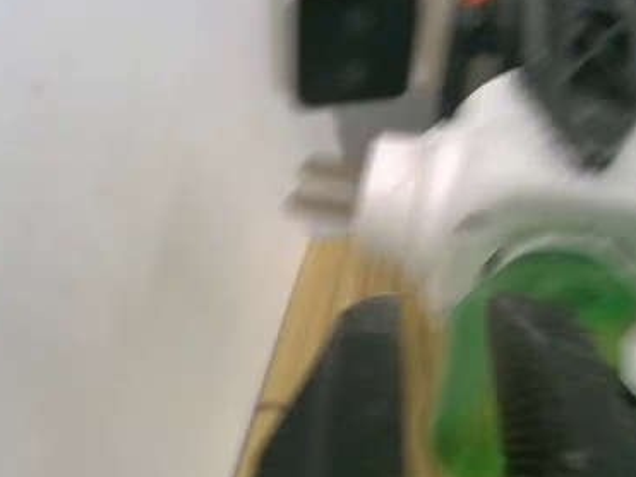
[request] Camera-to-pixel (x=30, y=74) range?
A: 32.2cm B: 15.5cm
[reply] A
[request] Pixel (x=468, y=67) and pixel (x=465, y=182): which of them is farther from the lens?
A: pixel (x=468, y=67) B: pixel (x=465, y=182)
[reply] A
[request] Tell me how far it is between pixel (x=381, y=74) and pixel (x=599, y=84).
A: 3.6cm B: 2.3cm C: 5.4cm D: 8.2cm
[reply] D
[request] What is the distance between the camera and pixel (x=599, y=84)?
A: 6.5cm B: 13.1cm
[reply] B
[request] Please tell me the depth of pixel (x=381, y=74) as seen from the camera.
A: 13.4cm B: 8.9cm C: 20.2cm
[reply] C
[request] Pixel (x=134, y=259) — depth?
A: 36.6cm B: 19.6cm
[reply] A
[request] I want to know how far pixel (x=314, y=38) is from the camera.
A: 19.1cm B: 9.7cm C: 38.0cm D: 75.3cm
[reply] A
